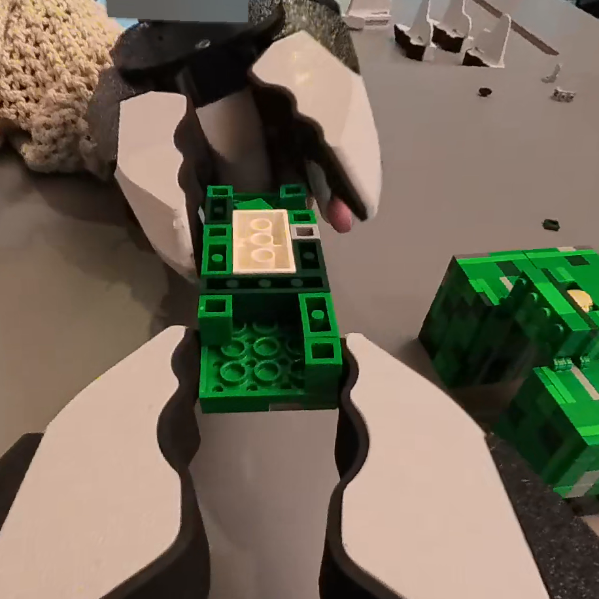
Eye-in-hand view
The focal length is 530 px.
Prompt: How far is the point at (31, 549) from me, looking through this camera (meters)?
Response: Along the camera's viewing axis, the point at (31, 549) is 0.064 m out.

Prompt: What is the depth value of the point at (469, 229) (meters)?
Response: Along the camera's viewing axis, the point at (469, 229) is 0.341 m out.

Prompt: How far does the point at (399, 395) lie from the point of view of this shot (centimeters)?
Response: The point at (399, 395) appears at a camera distance of 10.1 cm.

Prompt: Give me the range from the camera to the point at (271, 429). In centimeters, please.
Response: The distance from the camera to the point at (271, 429) is 20.5 cm.

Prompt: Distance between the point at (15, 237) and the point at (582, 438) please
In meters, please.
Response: The distance of the point at (15, 237) from the point at (582, 438) is about 0.282 m.

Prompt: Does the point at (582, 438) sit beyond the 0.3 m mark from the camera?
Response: No.

